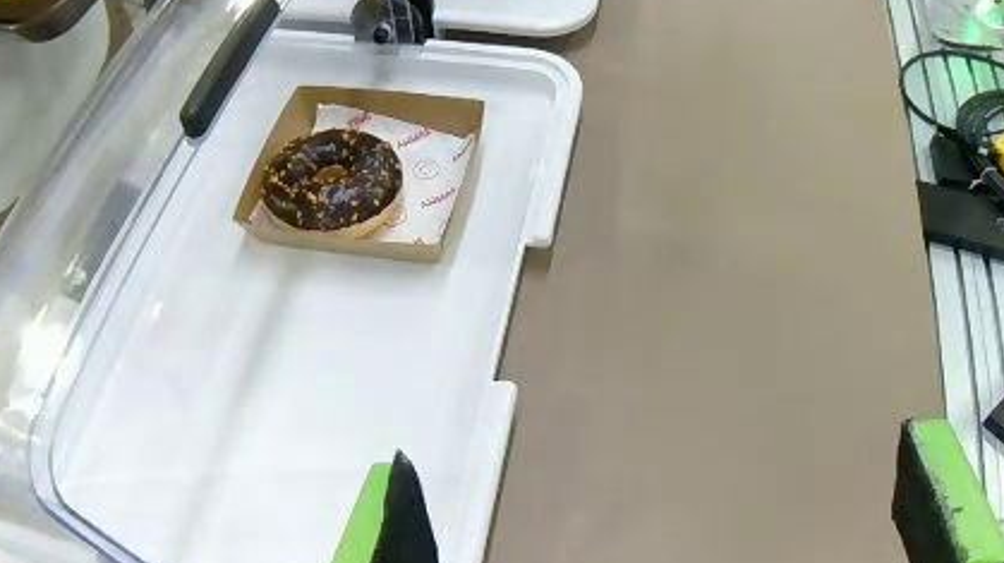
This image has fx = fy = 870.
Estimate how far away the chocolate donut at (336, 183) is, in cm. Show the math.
Real size ≈ 9.0 cm
Opposite edges: (264, 182), (401, 182)
Apparent size = 401 - 264 = 137 px
Depth = focal length · real size / apparent size = 870 · 9.0 / 137 = 57.2 cm
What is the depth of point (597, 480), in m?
0.455
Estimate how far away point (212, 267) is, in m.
0.536
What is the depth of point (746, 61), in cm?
68.3
